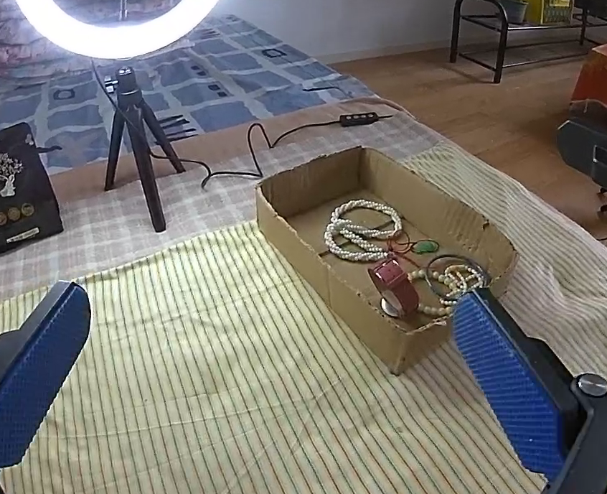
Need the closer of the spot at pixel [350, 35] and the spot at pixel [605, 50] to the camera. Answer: the spot at pixel [605, 50]
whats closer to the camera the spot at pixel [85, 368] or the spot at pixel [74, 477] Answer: the spot at pixel [74, 477]
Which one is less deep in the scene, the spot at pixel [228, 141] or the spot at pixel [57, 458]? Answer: the spot at pixel [57, 458]
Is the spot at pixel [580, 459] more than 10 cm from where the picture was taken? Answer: no
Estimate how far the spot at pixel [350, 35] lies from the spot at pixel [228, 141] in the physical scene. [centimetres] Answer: 151.7 cm
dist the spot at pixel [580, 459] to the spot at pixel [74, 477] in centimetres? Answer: 36.0 cm
